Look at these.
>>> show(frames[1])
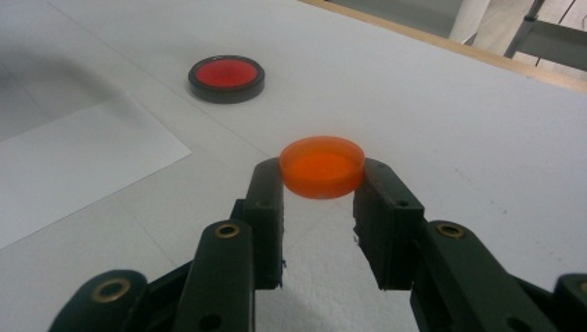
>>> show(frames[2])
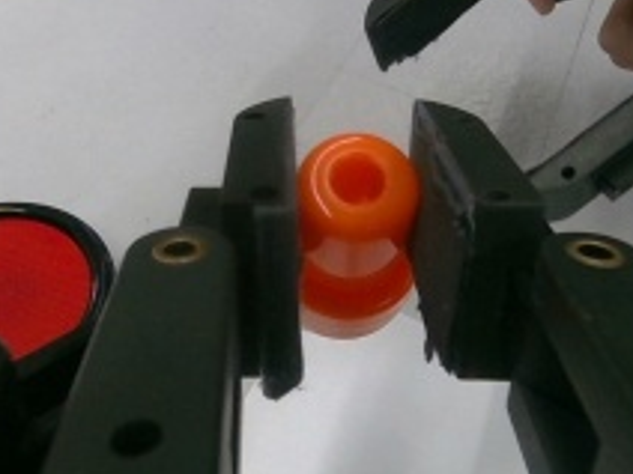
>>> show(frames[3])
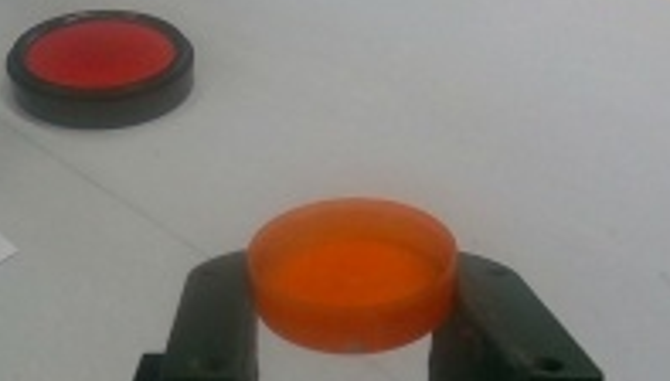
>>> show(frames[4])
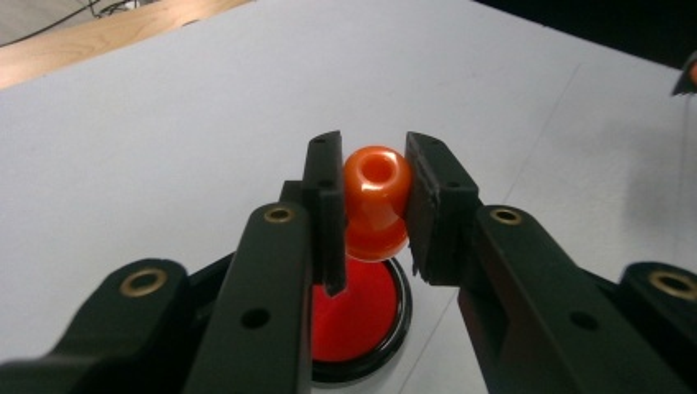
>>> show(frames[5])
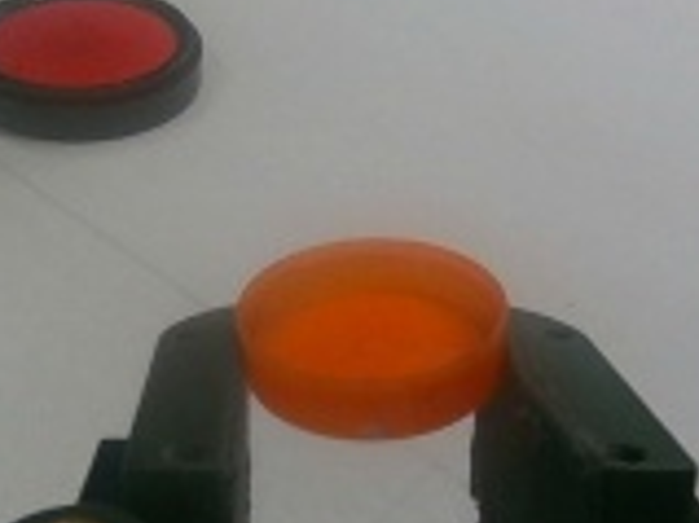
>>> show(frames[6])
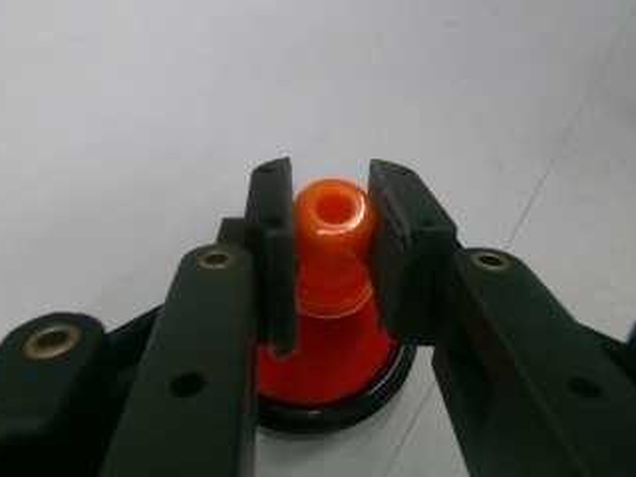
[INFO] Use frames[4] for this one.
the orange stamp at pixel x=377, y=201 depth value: 95 millimeters
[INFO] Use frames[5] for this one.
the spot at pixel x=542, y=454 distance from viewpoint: 80 millimeters
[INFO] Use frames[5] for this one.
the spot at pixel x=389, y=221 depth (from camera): 240 millimeters
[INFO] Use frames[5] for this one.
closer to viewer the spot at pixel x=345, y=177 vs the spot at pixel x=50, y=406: the spot at pixel x=50, y=406
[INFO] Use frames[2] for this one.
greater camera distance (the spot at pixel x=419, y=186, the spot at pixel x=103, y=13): the spot at pixel x=103, y=13
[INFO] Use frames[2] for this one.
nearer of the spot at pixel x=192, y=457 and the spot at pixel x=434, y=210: the spot at pixel x=192, y=457
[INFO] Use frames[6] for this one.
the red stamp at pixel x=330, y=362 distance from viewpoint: 117 millimeters
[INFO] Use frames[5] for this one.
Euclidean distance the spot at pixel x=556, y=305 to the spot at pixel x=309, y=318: 134 millimeters
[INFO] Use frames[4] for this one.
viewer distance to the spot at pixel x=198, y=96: 245 millimeters
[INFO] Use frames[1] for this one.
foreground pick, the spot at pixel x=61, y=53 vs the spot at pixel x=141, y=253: the spot at pixel x=141, y=253
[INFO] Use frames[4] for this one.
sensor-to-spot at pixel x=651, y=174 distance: 244 millimeters
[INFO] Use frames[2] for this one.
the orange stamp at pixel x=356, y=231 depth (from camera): 103 millimeters
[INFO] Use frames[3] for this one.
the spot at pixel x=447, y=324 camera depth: 89 millimeters
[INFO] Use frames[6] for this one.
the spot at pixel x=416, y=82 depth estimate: 217 millimeters
